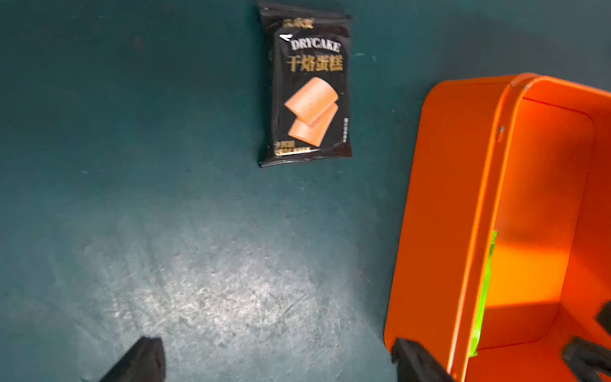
(1) Need depth of the black packet near (305,84) from the camera.
(A) 167 millimetres
(B) 665 millimetres
(C) 83 millimetres
(D) 333 millimetres
Solution: A
(2) Checking: how far is the surface at (269,4) from my camera right now?
(A) 161 millimetres
(B) 74 millimetres
Solution: A
(3) Could you tell me how far apart the black packet near (305,84) and the surface at (32,162) really are?
(A) 126 millimetres
(B) 89 millimetres
Solution: A
(4) how far away is the surface at (573,190) from the camera in this shot
(A) 566 millimetres
(B) 1087 millimetres
(C) 153 millimetres
(D) 294 millimetres
Solution: D
(5) does the surface at (32,162) exceed 80 millimetres in distance from the camera
(A) Yes
(B) No
Solution: A
